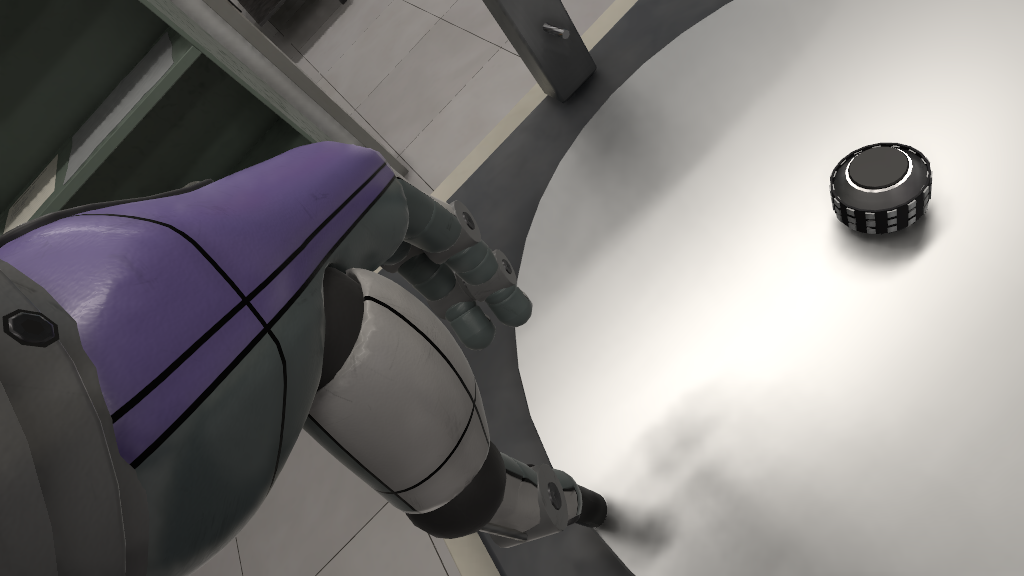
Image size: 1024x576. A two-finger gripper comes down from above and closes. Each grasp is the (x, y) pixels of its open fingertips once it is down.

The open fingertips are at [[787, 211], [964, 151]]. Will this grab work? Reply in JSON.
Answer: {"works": true}

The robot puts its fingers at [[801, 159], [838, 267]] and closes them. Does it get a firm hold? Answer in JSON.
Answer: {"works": false, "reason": "slips"}

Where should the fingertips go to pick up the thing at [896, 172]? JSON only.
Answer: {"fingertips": [[805, 206], [962, 188]]}

